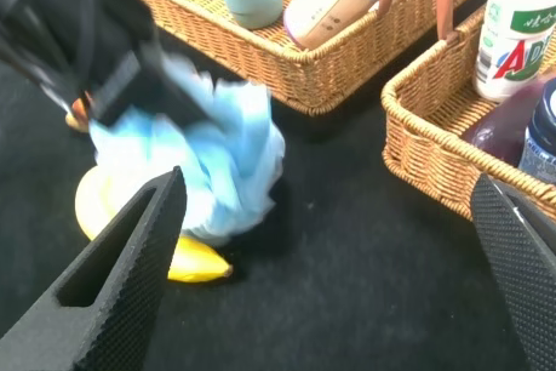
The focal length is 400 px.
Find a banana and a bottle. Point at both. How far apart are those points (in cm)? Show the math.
Banana: pixel (198, 266), depth ≈ 29.0 cm
Bottle: pixel (526, 4), depth ≈ 27.3 cm
Offset across the image ≈ 29.9 cm
Depth offset = 29.0 - 27.3 = 1.7 cm
Total distance = sqrt(offset across the image^2 + depth offset^2) = sqrt(29.9^2 + 1.7^2) = 29.9 cm
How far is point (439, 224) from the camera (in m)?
0.30
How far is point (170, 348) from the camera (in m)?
0.28
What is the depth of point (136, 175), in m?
0.27
